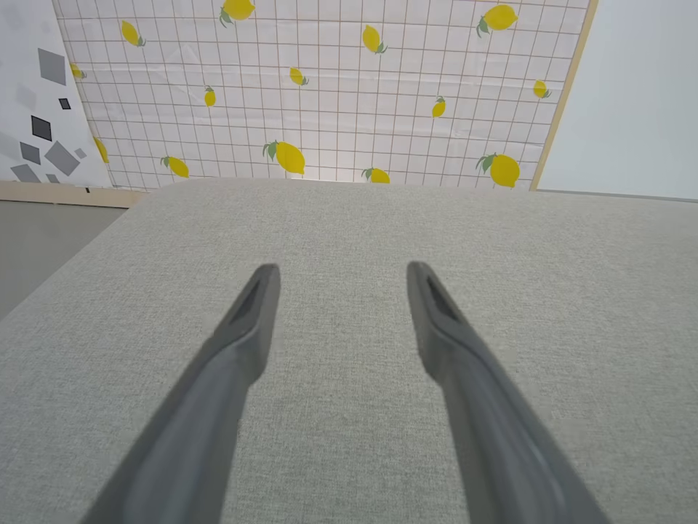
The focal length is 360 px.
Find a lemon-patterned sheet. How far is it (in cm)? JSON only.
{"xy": [392, 92], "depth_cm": 87.9}
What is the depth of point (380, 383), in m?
0.225
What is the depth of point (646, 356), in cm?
23.7
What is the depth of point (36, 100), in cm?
97.4
